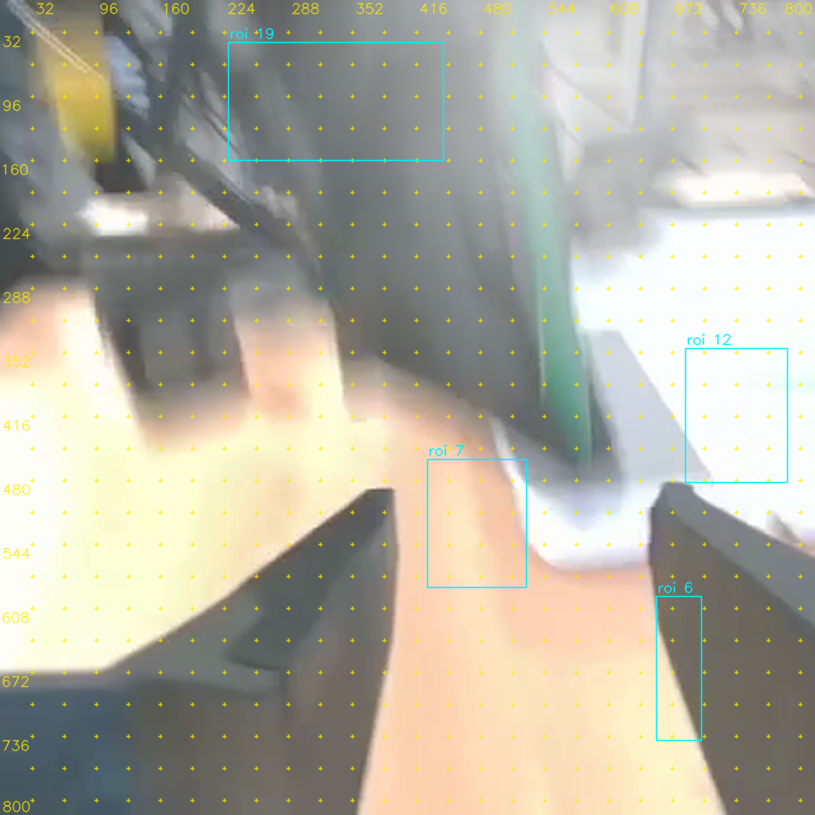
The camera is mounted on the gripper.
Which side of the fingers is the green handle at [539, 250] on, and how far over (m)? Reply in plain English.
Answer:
The left-right offset of the green handle at [539, 250] with respect to the end effector is 0.011 m to the right.
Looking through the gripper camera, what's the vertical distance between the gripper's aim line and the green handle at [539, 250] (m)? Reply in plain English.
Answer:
In the wrist view, the vertical jog that puts the tool tip in line with the green handle at [539, 250] is 0.026 m up.
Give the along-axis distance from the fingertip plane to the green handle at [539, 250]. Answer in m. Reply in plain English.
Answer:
Moving straight along its axis, the tool tip reaches the level of the green handle at [539, 250] after 0.093 m.
